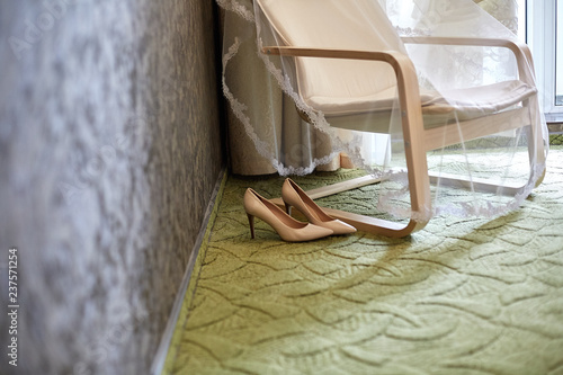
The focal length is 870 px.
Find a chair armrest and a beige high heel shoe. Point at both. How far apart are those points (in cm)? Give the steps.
Chair armrest: pixel (407, 112), depth ≈ 207.2 cm
Beige high heel shoe: pixel (279, 220), depth ≈ 225.2 cm
Offset in the image plane ≈ 40.1 cm
Depth offset = 225.2 - 207.2 = 18.0 cm
Distance = √(offset in the image plane² + depth offset²) = √(40.1² + 18.0²) = 44.0 cm
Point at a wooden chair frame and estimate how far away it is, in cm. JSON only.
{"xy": [425, 134], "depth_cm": 211.7}
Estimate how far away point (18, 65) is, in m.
1.23
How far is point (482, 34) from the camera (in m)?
2.38
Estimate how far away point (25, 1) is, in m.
1.24
